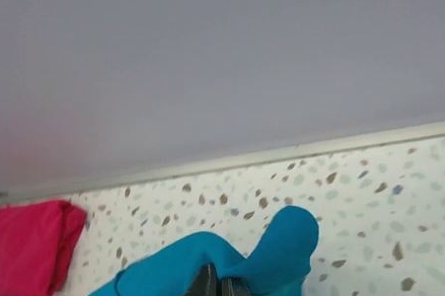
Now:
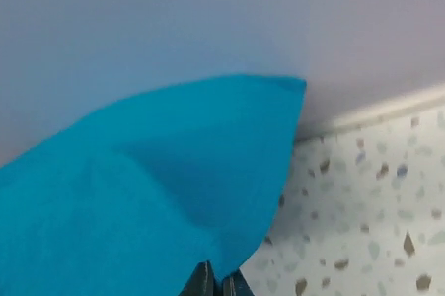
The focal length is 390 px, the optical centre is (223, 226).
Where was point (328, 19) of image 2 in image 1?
[359, 54]
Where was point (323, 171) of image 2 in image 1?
[329, 182]
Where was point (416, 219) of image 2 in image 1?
[406, 231]
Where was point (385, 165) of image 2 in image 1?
[384, 183]
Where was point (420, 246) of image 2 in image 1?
[407, 253]
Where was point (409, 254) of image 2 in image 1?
[398, 259]
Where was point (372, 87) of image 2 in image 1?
[380, 116]
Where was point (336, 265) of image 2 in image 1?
[334, 264]
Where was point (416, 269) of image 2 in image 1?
[402, 272]
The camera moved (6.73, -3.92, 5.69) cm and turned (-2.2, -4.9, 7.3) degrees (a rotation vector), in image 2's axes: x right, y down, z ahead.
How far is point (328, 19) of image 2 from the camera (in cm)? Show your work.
In image 1: (359, 54)
Lens distortion: small
Corrected for the turn = (359, 54) rotated by (2.2, 4.9, -7.3) degrees = (375, 11)
Shift in x = 375 − 328 = 47 px
Pixels from centre = 375 − 223 = 152 px
Depth = (focal length × move right − pixels from centre × move ahead) ÷ shift = (390 × 6.73 − 152 × 5.69) ÷ 47 = (2624.7 − 864.88) ÷ 47 = 1759.82 ÷ 47 = 37.4 cm
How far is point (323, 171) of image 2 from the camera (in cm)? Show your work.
In image 1: (329, 182)
Lens distortion: small
Corrected for the turn = (329, 182) rotated by (2.2, 4.9, -7.3) degrees = (359, 150)
Shift in x = 359 − 323 = 36 px
Pixels from centre = 359 − 223 = 136 px
Depth = (focal length × move right − pixels from centre × move ahead) ÷ shift = (390 × 6.73 − 136 × 5.69) ÷ 36 = (2624.7 − 773.84) ÷ 36 = 1850.86 ÷ 36 = 51.4 cm
